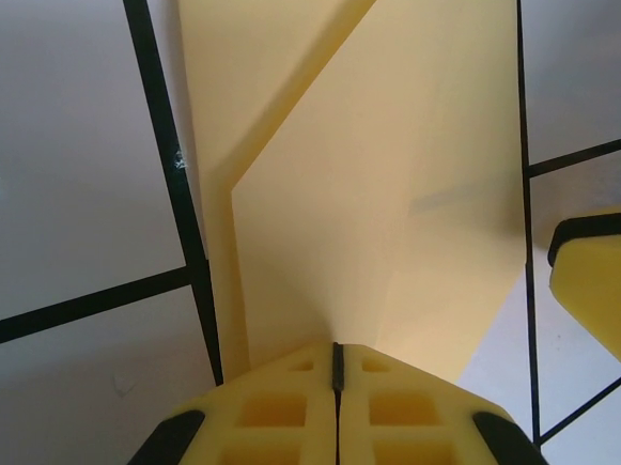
end effector tip to the paper near (x=367, y=166) distance (inches) = 1.8
